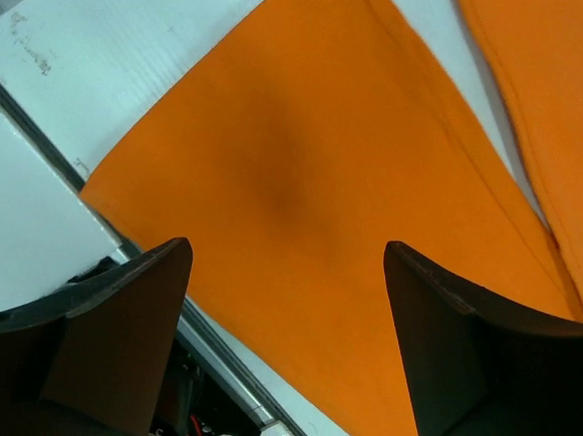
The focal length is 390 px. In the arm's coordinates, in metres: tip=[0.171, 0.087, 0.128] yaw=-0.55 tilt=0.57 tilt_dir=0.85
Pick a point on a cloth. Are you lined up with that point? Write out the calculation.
Cloth: pixel (318, 140)
Spot straight below the gripper: (274, 172)
Gap right in the picture ≈ 0.028 m
Gap up in the picture ≈ 0.021 m
Picture right, in the arm's axes = (cos(yaw), sin(yaw)) = (cos(-0.55), sin(-0.55)) = (0.853, -0.523)
Picture up, in the arm's axes = (-sin(yaw), cos(yaw)) = (0.523, 0.853)
Move = gap right × picture right + gap up × picture up = 0.028 × (0.853, -0.523) + 0.021 × (0.523, 0.853) = (0.035, 0.003) m
Goal = tip + move = (0.171, 0.087) + (0.035, 0.003) = (0.206, 0.090) m
Length of the move = √(0.035² + 0.003²) = 0.035 m
Lined up (within 0.02 m)? 0.035 ≥ 0.02, so no
